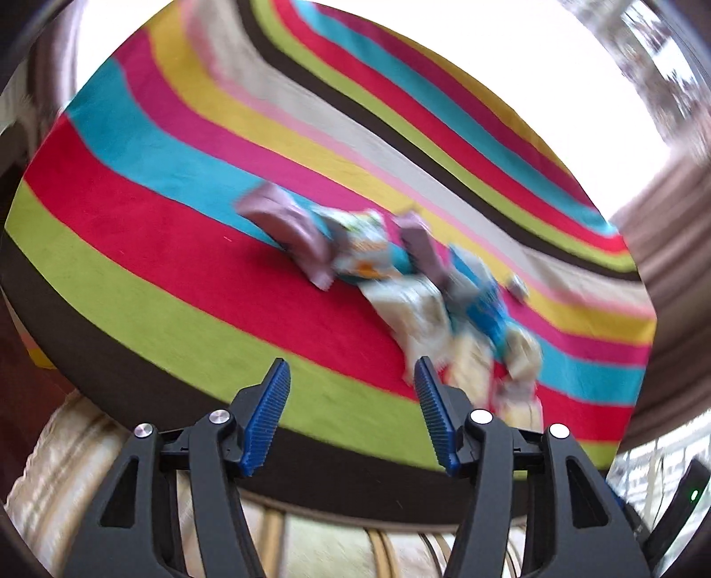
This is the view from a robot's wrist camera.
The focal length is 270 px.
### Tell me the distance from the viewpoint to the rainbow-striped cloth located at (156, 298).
approximately 13.8 cm

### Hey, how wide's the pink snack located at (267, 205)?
approximately 2.9 cm

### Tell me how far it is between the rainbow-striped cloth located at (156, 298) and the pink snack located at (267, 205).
approximately 9.5 cm

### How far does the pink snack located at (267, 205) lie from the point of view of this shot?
approximately 16.9 cm

